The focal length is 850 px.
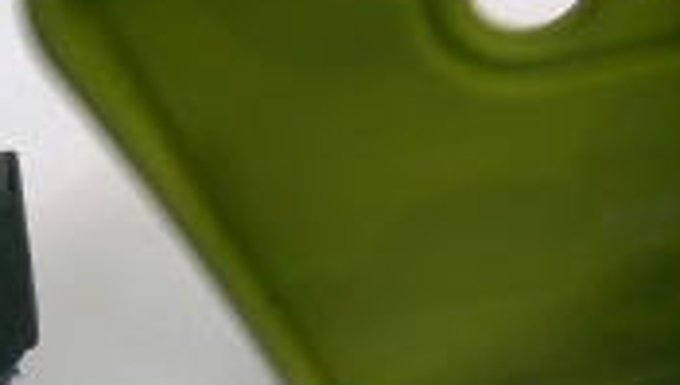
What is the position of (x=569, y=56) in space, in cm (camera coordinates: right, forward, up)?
(2.7, 9.9, 1.6)

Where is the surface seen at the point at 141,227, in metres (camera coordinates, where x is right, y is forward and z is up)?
(-0.059, 0.258, -0.010)

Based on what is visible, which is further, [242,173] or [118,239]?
[118,239]

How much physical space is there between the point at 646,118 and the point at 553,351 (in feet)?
0.157

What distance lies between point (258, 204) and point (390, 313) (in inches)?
1.18

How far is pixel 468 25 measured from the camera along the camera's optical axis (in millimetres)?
98

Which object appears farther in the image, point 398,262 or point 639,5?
point 398,262

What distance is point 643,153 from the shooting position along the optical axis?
4.18 inches

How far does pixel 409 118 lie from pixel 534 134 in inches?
0.62

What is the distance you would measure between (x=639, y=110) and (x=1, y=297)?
7.5 cm

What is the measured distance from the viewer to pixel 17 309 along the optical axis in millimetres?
87

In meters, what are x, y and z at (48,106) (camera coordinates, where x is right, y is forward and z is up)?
(-0.096, 0.280, 0.029)

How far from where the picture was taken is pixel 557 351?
135 mm

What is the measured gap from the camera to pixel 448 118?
0.106 m

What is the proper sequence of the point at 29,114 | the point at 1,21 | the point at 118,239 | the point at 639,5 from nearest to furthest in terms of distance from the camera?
1. the point at 639,5
2. the point at 118,239
3. the point at 29,114
4. the point at 1,21

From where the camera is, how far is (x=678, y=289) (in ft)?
0.405

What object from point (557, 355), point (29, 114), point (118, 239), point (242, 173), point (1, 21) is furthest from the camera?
point (1, 21)

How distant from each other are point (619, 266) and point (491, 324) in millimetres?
23

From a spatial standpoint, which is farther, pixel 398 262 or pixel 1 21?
pixel 1 21

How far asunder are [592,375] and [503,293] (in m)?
0.025

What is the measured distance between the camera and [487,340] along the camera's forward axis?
135 millimetres

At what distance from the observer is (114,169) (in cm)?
27.0

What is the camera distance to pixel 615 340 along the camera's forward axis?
0.434 feet
